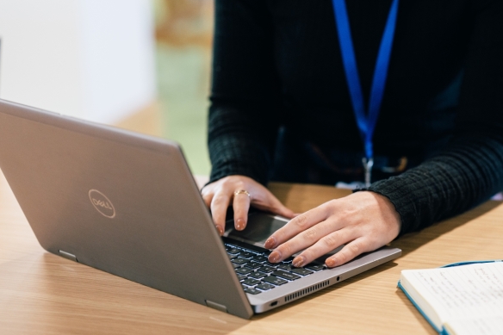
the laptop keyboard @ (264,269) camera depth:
1046 millimeters.
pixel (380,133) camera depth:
1573 millimeters.
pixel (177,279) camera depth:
989 millimeters.
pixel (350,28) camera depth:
1495 millimeters.
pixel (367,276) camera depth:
1072 millimeters.
